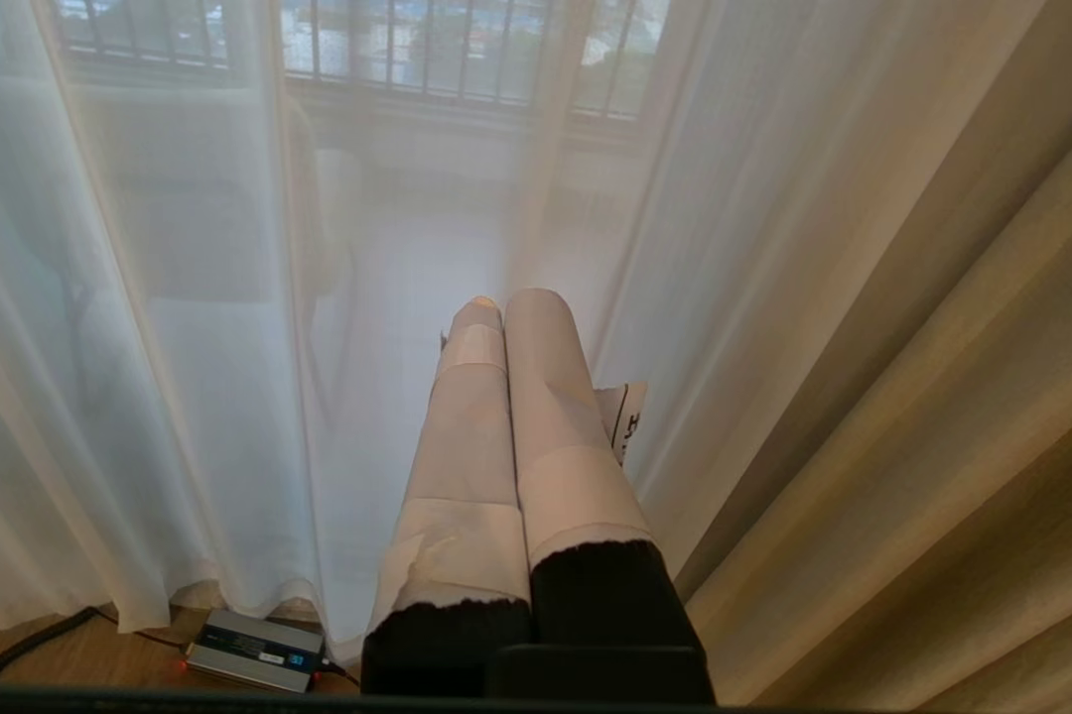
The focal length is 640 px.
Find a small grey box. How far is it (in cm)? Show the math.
Pixel: (255, 649)
Edges: (195, 637), (320, 668)
Size in pixels = √((320 - 195)² + (668 - 637)²) = 129 px
True size ≈ 22.6 cm
Distance from the camera = focal length × true size / size in pixels = 640 × 22.6 / 129 = 112.1 cm
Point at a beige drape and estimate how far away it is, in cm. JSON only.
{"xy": [956, 397], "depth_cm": 47.2}
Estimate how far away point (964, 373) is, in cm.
46.6
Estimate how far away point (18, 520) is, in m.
0.882
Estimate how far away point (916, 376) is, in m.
0.489
